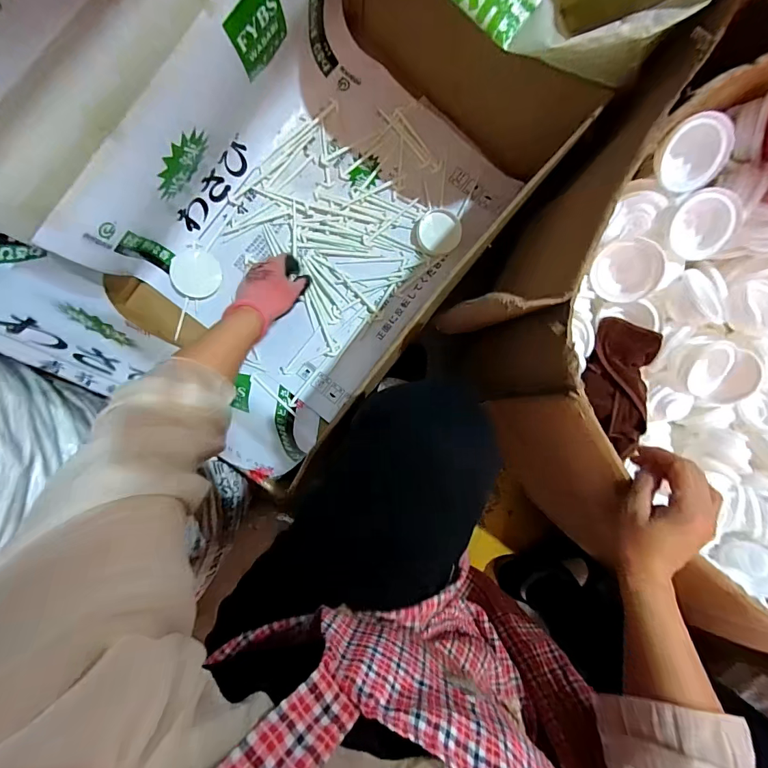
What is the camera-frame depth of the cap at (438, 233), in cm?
72.5
